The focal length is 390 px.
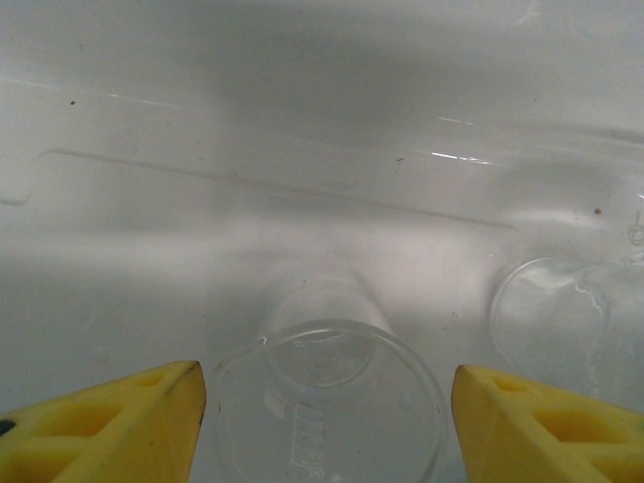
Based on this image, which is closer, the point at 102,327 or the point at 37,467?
the point at 37,467

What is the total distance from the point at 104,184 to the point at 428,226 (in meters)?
0.113

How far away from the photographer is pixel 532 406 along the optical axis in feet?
0.226

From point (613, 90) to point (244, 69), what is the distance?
0.424ft

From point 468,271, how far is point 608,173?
61 millimetres

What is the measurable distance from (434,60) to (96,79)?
11.6 centimetres

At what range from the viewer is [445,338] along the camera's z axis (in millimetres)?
140

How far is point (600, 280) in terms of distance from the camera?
13.9 centimetres

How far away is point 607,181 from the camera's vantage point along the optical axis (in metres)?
0.138

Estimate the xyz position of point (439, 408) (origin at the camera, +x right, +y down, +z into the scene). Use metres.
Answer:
(0.043, 0.061, 0.142)

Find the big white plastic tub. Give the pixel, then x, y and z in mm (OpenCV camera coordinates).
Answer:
[302, 121], at (-7, -41, 135)

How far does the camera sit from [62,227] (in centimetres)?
13.5

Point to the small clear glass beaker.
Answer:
(332,428)

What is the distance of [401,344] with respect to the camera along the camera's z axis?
0.458ft

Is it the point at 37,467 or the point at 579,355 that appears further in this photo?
the point at 579,355

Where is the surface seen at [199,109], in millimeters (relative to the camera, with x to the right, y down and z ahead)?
(-42, -45, 133)

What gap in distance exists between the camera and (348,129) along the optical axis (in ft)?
0.447

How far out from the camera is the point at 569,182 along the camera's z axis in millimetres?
138
